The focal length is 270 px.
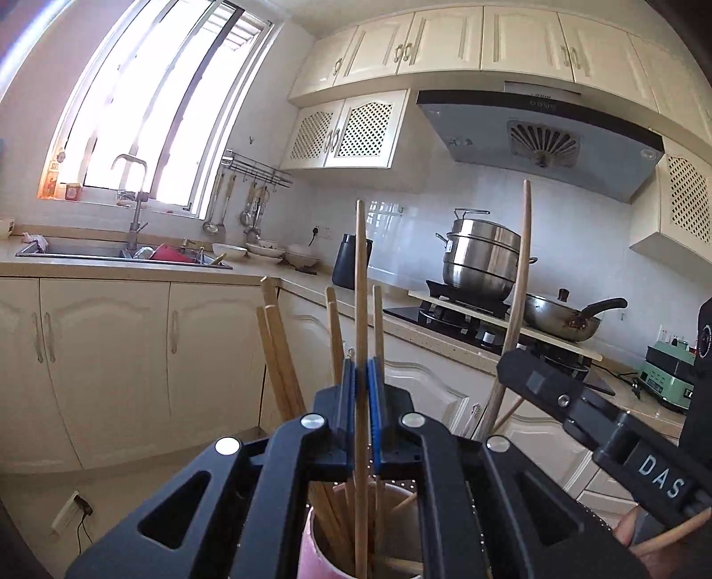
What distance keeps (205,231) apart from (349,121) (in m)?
0.92

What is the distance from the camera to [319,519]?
0.11 m

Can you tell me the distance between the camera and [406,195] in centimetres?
134.7

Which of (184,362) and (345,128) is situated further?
(345,128)

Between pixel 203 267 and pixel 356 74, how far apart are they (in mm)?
1128

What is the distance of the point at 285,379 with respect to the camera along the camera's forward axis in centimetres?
12.4

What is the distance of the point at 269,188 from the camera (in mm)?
1433

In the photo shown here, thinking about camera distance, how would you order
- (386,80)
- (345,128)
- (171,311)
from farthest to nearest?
(345,128) > (386,80) > (171,311)

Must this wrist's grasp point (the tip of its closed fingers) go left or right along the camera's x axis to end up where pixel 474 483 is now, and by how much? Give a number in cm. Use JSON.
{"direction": "right", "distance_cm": 3.5}

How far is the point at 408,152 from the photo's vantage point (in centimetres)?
110.4

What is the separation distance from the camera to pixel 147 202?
0.96 meters

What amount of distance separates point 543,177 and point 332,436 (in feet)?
4.44

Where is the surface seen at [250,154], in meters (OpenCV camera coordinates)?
(-0.590, -0.783, 1.264)

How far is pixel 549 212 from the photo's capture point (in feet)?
3.10

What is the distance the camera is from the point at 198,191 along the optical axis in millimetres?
1171

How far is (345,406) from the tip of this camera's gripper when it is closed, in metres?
0.04

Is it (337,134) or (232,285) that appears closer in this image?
(232,285)

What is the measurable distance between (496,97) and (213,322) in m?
1.18

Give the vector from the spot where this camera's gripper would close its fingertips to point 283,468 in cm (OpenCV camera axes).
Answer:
(-1.9, 0.9, -7.3)

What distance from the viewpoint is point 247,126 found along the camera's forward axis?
3.876ft

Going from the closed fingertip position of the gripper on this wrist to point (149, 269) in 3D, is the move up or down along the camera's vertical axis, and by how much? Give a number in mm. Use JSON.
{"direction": "up", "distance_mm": 111}

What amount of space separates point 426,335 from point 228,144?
131.3 cm

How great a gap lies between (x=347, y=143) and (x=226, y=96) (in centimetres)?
77.4

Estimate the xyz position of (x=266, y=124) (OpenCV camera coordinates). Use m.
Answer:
(-0.520, -0.983, 1.265)

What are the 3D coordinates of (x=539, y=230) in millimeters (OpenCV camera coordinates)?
(791, -293, 978)

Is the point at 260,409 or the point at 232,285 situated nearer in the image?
the point at 232,285

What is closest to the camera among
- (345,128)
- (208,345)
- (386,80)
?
(208,345)
